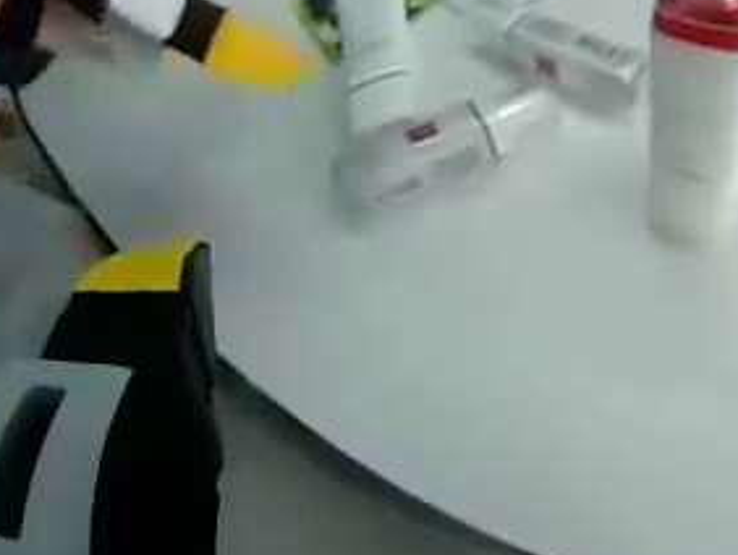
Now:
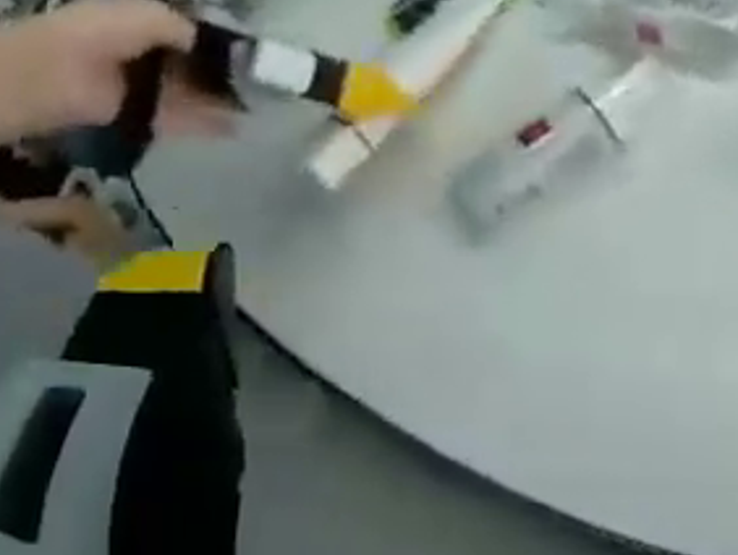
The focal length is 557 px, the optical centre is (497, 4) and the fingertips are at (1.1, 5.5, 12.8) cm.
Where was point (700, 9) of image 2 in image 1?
[599, 55]
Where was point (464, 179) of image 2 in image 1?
[349, 161]
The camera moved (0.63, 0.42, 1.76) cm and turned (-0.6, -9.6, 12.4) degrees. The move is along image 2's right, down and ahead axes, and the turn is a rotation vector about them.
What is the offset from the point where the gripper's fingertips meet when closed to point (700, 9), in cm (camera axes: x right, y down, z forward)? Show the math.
Match in image 1: (599, 55)
Lens distortion: small
Corrected for the turn = (599, 55) rotated by (0.6, 9.6, -12.4) degrees = (707, 17)
Disparity in y = 17 - 9 = 8 px, too small to triangulate
Depth by eye: about 26.8 cm
Right of the camera: about 10.2 cm
Down from the camera: about 0.3 cm
Offset = (right, down, depth) - fingertips = (10.2, 0.3, 26.8) - (1.1, 5.5, 12.8) = (9.1, -5.2, 14.0) cm
Would closing now pinch that exact spot? no
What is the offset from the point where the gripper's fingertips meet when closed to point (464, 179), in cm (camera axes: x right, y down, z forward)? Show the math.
Match in image 1: (349, 161)
Lens distortion: too large to triangulate
Depth by eye: about 26.4 cm
Right of the camera: about -1.6 cm
Down from the camera: about 8.6 cm
Offset = (right, down, depth) - fingertips = (-1.6, 8.6, 26.4) - (1.1, 5.5, 12.8) = (-2.7, 3.1, 13.6) cm
Would closing now pinch that exact spot? no
